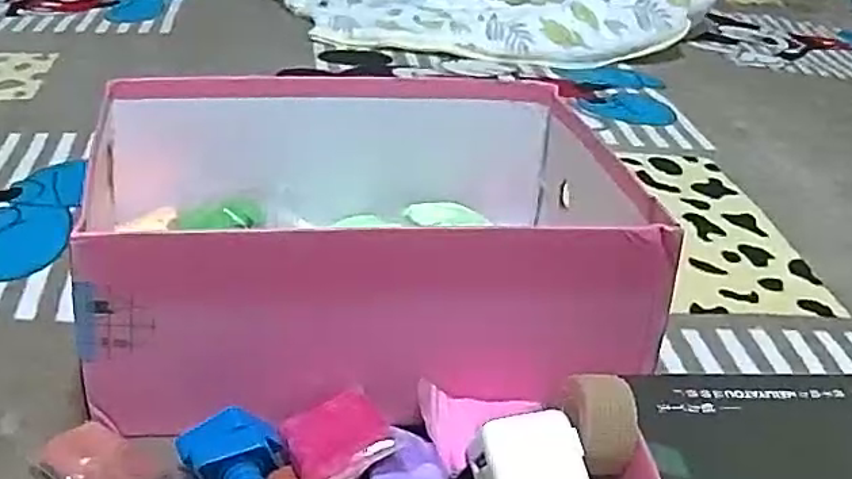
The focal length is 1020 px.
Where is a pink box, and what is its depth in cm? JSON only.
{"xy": [270, 321], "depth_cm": 44.7}
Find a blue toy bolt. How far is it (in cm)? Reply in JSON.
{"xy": [232, 449], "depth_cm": 42.2}
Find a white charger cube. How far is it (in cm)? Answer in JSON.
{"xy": [526, 462], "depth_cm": 43.3}
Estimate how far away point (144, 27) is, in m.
1.062
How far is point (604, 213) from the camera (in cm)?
55.4
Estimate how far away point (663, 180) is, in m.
0.780
